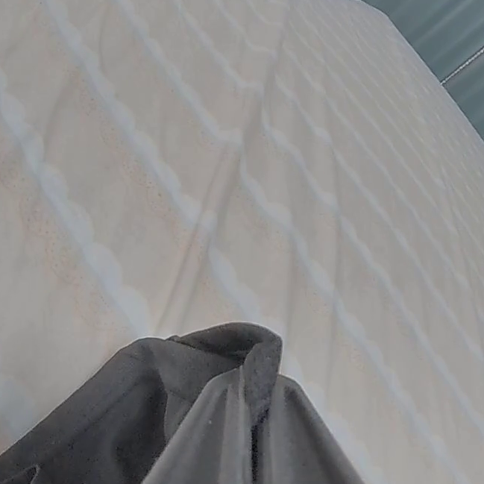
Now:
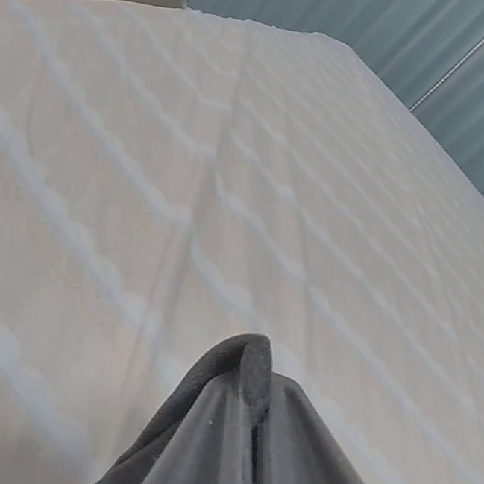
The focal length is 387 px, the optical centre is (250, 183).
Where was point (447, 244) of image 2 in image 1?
[467, 208]
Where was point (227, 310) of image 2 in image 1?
[269, 223]
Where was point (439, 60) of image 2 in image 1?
[473, 37]
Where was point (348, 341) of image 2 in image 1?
[372, 269]
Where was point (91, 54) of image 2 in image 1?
out of view
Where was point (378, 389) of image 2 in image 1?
[396, 317]
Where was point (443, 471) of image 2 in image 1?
[449, 404]
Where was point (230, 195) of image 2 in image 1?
[274, 129]
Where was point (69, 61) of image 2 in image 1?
out of view
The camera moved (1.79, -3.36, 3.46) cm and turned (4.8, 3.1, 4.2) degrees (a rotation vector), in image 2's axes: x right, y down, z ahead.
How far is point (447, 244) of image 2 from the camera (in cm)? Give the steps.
In image 1: (467, 208)
Lens distortion: too large to triangulate
Estimated depth ≈ 62.1 cm
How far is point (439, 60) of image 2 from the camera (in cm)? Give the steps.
In image 1: (473, 37)
Lens distortion: too large to triangulate
Estimated depth ≈ 130.6 cm
